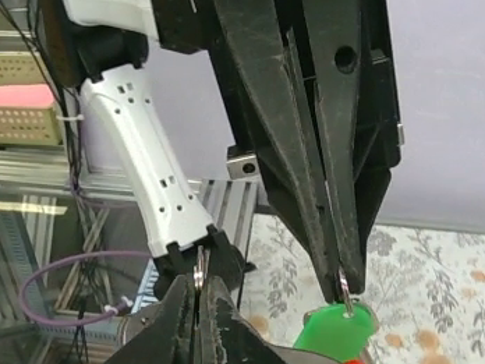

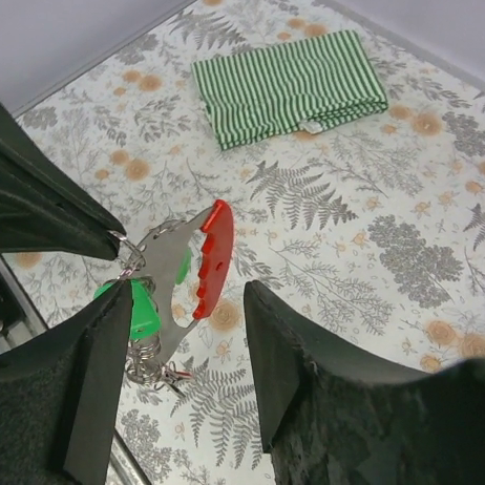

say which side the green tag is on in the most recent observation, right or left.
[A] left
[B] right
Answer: A
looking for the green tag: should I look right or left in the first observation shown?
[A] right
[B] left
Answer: A
